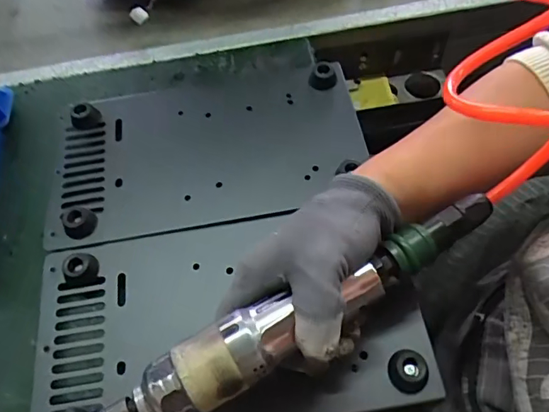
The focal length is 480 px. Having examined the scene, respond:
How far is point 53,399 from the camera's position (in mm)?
317

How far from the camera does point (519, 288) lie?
1.047 feet

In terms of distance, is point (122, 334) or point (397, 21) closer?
point (122, 334)

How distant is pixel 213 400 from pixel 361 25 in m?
0.401

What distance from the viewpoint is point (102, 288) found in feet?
1.160

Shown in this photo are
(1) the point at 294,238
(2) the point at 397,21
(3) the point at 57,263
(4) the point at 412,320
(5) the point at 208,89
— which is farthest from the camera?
(2) the point at 397,21

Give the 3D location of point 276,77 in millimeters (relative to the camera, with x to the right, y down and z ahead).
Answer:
(1, -122, 455)

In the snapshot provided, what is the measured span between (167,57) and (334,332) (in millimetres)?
357

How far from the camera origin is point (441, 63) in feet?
1.827

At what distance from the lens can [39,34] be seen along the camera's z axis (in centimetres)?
53.2

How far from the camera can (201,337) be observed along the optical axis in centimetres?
27.0

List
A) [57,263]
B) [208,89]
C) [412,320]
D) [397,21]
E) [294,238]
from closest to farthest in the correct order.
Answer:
[294,238] → [412,320] → [57,263] → [208,89] → [397,21]

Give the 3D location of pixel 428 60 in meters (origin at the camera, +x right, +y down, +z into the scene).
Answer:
(0.177, -0.168, 0.550)

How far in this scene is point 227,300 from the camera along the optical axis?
0.960 feet

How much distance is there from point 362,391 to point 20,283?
0.267 metres

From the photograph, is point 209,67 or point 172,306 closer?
point 172,306

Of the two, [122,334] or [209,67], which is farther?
[209,67]

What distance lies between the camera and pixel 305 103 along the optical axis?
0.433m

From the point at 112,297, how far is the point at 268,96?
8.68 inches

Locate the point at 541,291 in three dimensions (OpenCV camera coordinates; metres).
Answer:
(0.150, 0.048, 0.269)

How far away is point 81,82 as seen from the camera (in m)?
0.480

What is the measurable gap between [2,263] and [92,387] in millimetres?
136

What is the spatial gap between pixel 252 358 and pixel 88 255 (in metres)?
0.168
